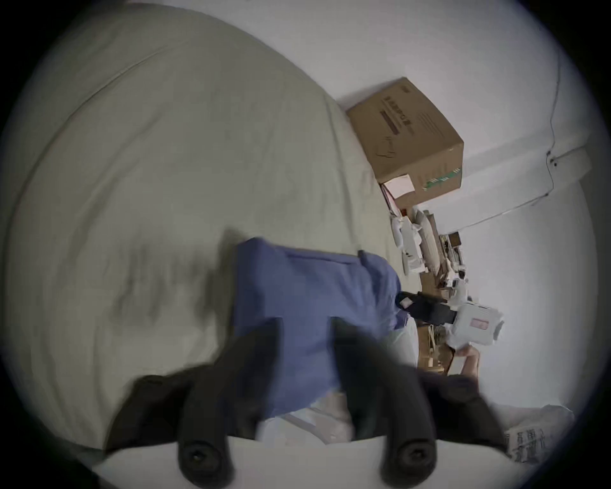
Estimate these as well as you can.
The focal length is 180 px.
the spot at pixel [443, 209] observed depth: 234.1 cm
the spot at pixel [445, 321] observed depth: 24.4 cm
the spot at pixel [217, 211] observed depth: 15.9 cm
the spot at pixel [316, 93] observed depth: 60.9 cm
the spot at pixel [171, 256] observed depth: 11.6 cm
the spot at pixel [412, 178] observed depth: 79.8 cm
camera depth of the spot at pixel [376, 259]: 34.3 cm
